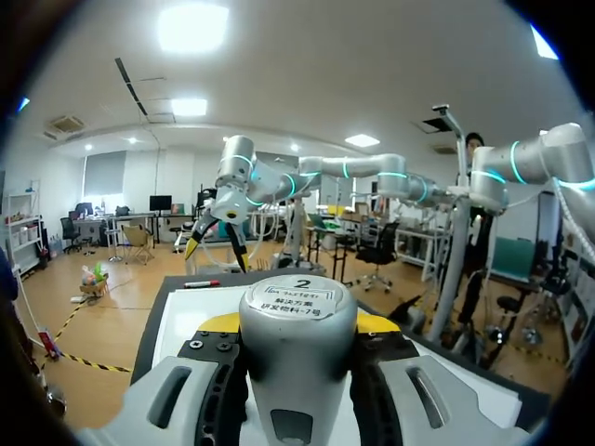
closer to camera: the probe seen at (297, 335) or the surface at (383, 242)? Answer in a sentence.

Comparing the probe seen at (297, 335) and the surface at (383, 242), the smaller distance from the camera belongs to the probe seen at (297, 335).

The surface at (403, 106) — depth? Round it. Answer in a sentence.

The z-distance from the camera to the surface at (403, 106) is 2.2 m.

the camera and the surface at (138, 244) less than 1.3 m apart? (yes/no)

No

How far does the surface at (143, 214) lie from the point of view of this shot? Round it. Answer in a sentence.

The surface at (143, 214) has a depth from the camera of 3.6 m.

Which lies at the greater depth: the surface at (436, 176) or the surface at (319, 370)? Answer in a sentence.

Comparing how far the surface at (436, 176) and the surface at (319, 370) are from the camera, the farther is the surface at (436, 176).

